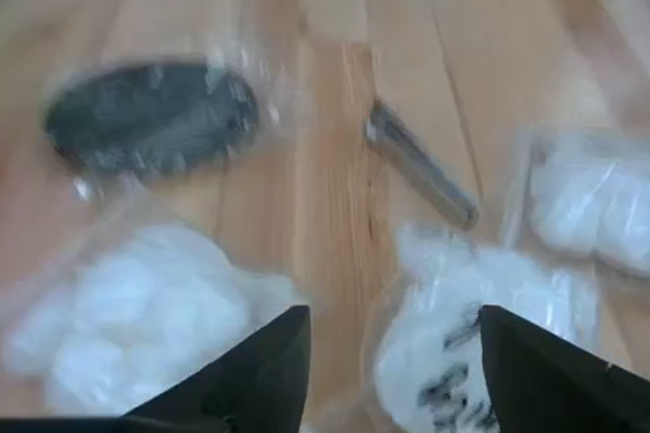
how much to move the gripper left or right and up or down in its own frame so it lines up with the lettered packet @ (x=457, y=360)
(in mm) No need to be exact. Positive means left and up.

-19, -25

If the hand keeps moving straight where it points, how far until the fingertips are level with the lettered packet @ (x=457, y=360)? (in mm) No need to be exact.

22

